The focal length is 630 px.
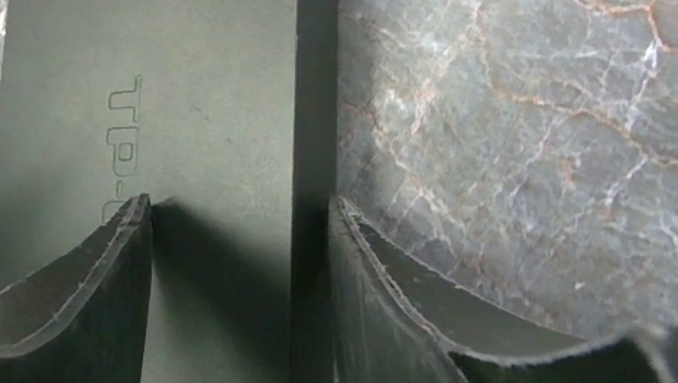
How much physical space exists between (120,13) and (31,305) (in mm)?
102

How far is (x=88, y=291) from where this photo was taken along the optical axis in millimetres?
85

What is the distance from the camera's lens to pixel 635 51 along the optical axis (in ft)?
0.453

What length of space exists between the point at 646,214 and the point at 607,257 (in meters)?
0.011

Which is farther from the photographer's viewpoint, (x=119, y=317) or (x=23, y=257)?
(x=23, y=257)

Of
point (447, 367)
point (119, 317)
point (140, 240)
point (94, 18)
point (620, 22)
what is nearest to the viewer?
point (447, 367)

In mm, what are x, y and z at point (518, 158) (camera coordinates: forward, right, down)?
(145, 39, -8)

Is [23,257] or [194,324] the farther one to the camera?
[23,257]

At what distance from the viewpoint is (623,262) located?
0.447ft

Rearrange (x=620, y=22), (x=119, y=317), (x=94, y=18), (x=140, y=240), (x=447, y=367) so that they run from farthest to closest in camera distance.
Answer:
(x=94, y=18) > (x=620, y=22) > (x=140, y=240) > (x=119, y=317) > (x=447, y=367)

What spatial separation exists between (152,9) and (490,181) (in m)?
0.093

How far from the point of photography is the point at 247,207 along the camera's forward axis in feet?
0.457

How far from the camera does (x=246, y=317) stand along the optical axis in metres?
0.137

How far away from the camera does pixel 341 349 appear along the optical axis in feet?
0.388

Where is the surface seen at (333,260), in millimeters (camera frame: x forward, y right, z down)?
(126, -2, 13)

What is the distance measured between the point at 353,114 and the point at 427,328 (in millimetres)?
90

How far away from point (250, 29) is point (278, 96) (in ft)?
0.061

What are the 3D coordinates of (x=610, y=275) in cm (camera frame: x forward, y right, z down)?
(13.7, 5.4, 1.6)

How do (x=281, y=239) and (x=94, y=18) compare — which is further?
(x=94, y=18)

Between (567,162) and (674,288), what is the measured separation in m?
0.031

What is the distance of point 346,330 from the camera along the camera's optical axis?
0.366 feet

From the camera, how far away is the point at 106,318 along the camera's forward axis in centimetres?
8.9

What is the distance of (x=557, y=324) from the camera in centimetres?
14.0
